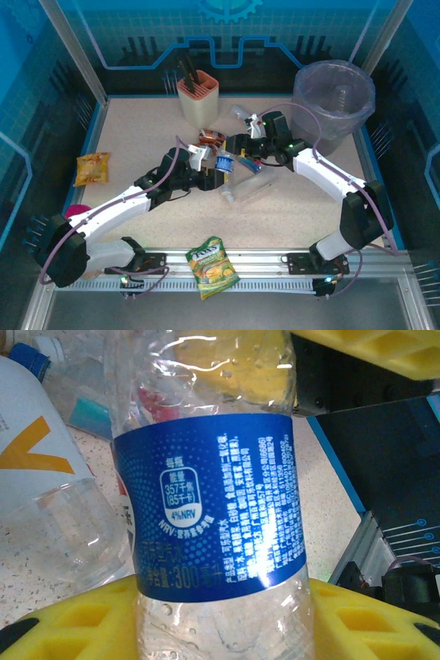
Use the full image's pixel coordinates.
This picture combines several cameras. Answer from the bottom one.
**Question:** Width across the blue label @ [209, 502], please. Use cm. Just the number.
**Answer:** 4.2

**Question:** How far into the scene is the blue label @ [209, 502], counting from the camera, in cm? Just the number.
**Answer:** 5.9

